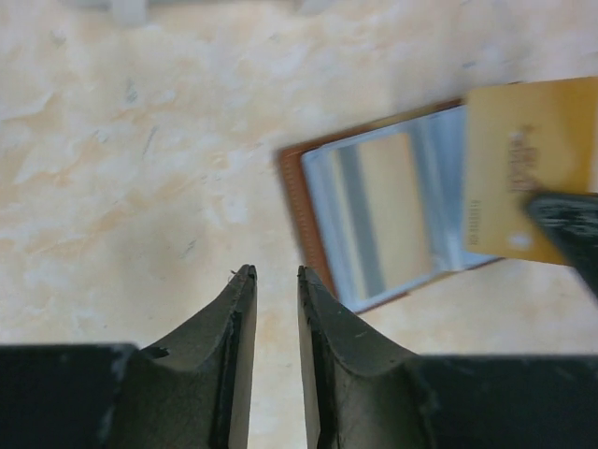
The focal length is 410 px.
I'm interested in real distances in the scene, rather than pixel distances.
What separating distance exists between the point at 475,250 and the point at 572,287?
0.424ft

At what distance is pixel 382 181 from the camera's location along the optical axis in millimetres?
227

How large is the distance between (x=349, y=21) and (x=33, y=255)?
20.2 centimetres

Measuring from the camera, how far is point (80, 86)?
0.598ft

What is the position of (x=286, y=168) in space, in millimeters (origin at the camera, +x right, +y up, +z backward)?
(-7, 30, -218)

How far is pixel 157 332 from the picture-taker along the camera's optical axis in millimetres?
205

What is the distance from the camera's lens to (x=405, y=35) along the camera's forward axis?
9.19 inches

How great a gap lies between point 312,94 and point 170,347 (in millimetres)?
175

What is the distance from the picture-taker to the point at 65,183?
18.4 centimetres

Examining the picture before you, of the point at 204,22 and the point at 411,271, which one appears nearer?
the point at 204,22

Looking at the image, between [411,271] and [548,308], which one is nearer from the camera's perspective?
[411,271]

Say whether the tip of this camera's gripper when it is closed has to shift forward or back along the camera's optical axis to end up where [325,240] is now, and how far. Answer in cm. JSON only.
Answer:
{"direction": "forward", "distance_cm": 7.1}

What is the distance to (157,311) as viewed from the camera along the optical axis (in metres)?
0.204

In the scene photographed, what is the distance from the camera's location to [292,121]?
0.712ft

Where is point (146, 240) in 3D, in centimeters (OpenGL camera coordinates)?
(-7.7, -0.8, -19.9)

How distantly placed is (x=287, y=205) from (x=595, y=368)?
191 millimetres

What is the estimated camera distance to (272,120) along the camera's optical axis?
0.700 feet

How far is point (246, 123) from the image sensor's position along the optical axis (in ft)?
0.686

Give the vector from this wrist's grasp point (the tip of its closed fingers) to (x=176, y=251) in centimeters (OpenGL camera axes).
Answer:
(-5.5, 0.6, -5.5)

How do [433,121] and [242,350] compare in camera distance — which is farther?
[433,121]

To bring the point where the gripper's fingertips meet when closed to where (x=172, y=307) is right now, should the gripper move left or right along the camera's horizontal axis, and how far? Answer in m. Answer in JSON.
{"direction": "left", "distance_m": 0.058}

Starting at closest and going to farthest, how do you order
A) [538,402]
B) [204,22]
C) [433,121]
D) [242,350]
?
1. [538,402]
2. [242,350]
3. [204,22]
4. [433,121]

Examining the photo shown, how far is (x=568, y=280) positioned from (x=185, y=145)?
27.6 centimetres

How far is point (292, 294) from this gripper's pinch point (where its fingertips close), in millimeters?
81

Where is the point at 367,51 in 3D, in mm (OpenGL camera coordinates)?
(38, 96, -227)

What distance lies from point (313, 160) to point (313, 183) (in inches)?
0.48

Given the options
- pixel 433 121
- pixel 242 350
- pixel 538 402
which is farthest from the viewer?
pixel 433 121
